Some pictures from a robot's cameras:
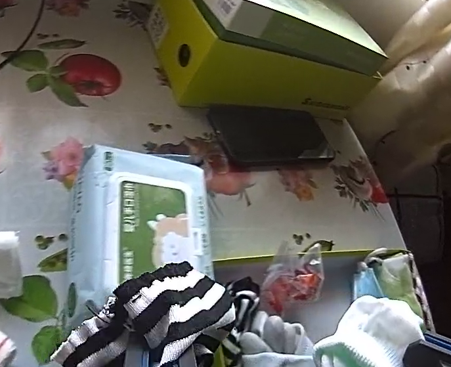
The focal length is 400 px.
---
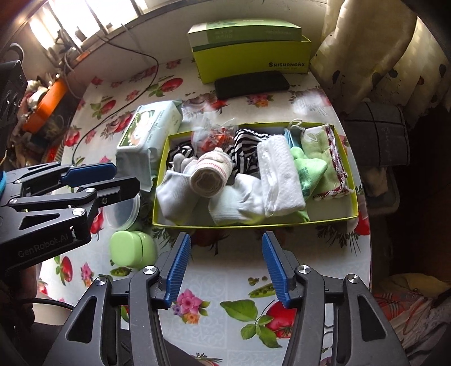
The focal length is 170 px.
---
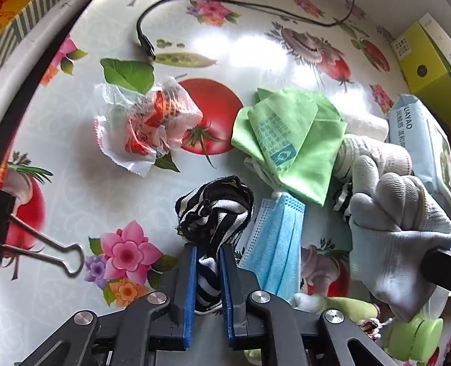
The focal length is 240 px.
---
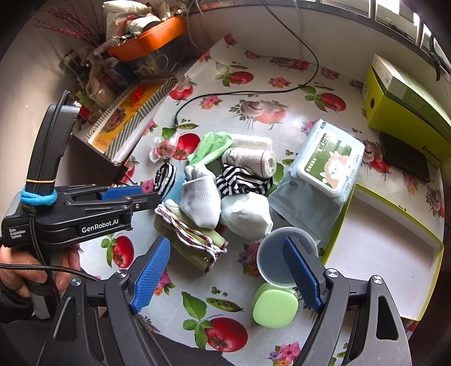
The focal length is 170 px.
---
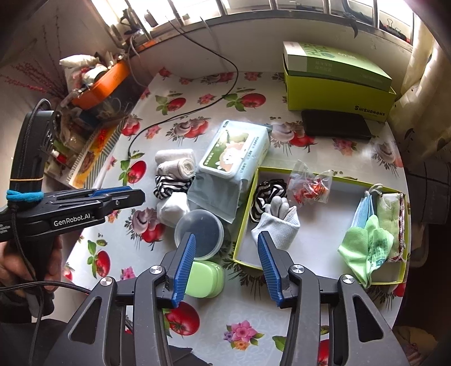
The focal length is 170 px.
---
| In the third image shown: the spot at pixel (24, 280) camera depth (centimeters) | 11 |
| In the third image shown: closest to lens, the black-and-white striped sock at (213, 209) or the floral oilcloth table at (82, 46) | black-and-white striped sock |
